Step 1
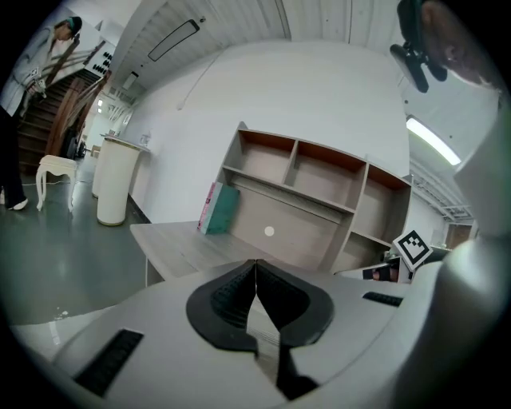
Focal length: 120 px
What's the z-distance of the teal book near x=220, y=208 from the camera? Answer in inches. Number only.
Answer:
22
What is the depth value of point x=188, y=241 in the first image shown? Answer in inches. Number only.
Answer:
16
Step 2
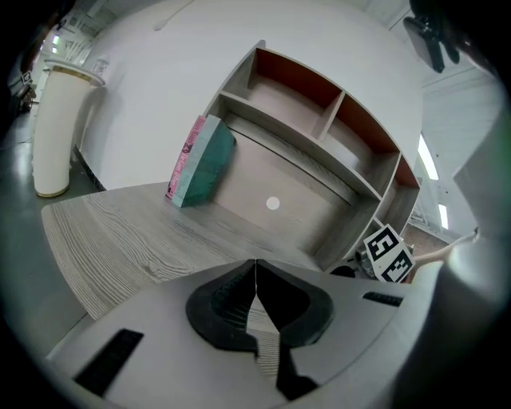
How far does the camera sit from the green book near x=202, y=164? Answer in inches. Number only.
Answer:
12
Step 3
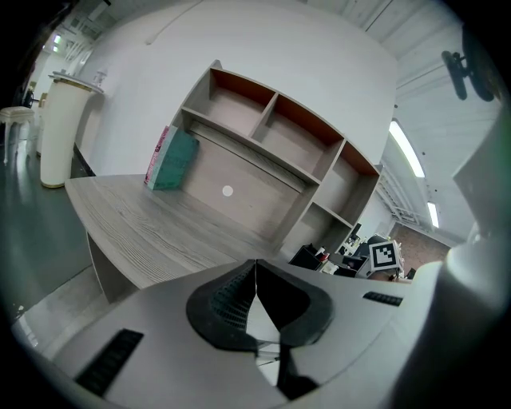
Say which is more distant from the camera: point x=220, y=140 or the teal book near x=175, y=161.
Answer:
point x=220, y=140
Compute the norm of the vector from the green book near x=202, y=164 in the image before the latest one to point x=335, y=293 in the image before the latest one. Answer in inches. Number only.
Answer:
13
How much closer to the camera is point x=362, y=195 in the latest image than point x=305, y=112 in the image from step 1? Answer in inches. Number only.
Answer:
5
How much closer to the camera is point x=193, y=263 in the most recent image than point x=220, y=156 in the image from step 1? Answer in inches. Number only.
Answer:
20
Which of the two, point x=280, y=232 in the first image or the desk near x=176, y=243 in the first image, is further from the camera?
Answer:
point x=280, y=232 in the first image
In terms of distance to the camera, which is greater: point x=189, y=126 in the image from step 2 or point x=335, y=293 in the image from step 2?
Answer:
point x=189, y=126 in the image from step 2
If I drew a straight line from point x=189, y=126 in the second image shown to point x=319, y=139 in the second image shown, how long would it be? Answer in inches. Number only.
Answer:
19
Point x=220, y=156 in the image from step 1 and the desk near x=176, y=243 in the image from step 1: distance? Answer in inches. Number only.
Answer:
23
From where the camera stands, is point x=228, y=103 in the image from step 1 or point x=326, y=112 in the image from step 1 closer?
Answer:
point x=326, y=112 in the image from step 1
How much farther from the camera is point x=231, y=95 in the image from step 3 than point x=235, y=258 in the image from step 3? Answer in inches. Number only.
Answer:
5
